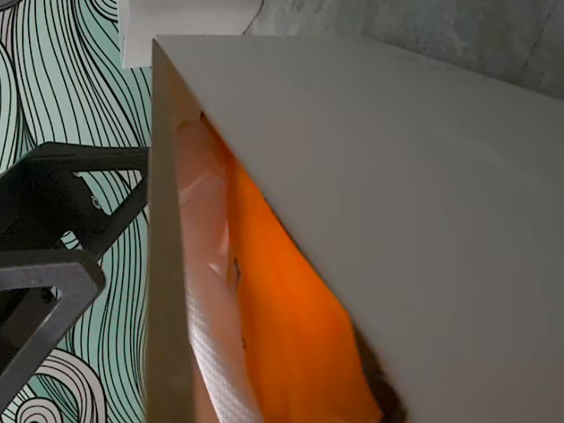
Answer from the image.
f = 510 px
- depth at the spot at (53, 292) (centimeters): 19.2
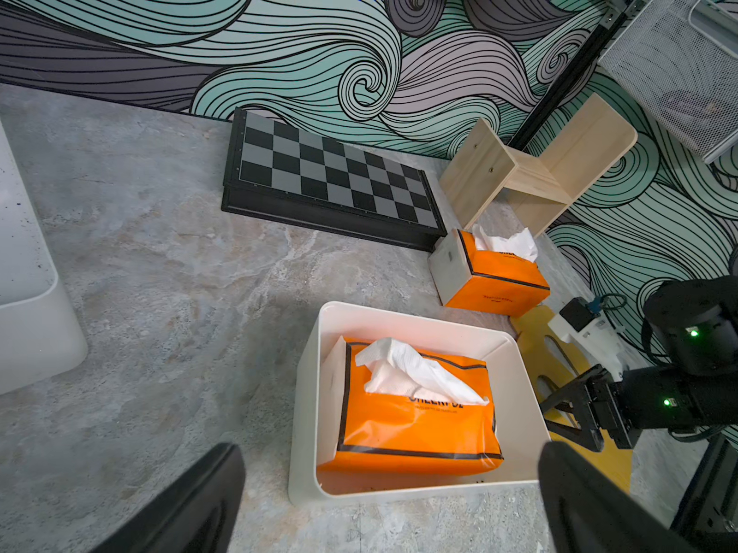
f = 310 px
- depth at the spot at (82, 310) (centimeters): 27.3
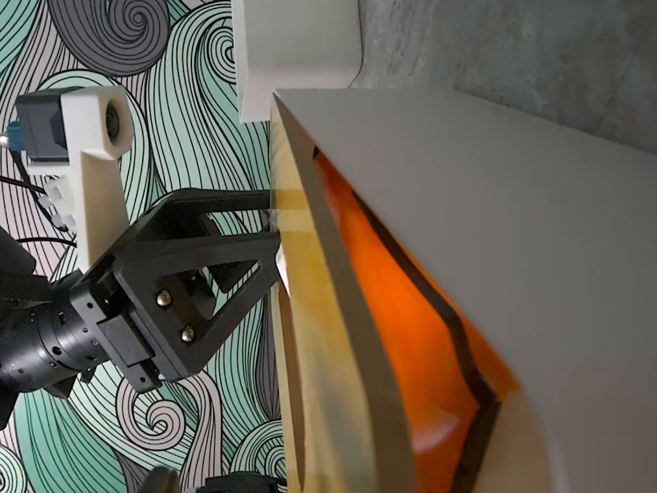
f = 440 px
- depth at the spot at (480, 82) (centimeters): 20.0
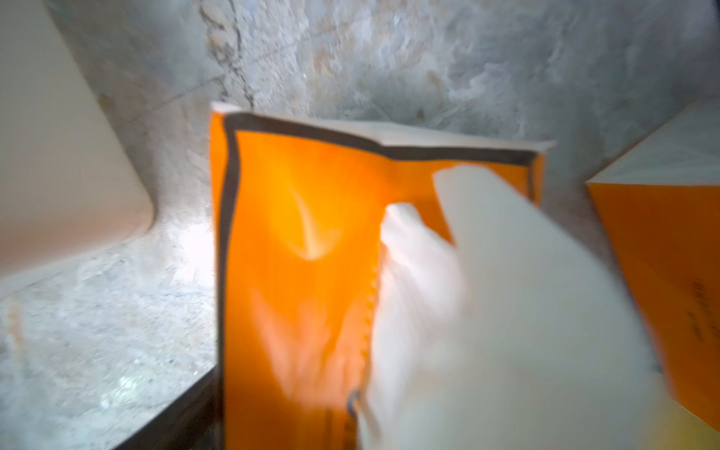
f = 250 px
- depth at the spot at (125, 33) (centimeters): 11.4
